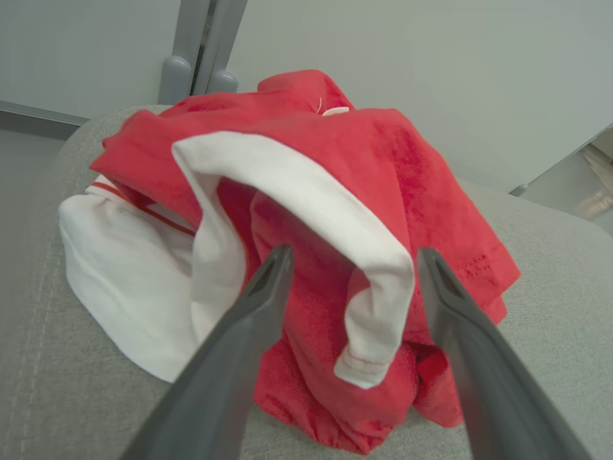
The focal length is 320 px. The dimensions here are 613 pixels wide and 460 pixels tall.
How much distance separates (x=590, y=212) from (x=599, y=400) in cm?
284.4

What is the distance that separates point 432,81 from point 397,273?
0.623 metres

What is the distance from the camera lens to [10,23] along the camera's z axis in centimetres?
42.3

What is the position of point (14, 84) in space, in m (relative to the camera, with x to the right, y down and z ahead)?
(-0.434, -0.217, 0.490)

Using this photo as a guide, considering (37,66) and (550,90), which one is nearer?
(37,66)

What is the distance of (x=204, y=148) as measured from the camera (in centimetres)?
10.9

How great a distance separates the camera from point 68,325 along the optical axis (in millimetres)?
174

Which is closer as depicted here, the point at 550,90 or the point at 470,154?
the point at 550,90

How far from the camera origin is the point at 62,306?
181 millimetres

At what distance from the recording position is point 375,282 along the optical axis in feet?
0.331

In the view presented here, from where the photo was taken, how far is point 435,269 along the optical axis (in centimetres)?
9.3

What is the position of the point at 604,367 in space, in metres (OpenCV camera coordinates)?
(0.344, 0.161, 0.317)

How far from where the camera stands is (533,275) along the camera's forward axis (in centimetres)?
36.6

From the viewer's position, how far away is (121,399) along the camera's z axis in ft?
0.511

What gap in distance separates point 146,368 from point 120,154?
0.105m

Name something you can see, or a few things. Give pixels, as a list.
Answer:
- clothing [343, 167]

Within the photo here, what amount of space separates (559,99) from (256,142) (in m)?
0.881

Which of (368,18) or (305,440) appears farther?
(368,18)
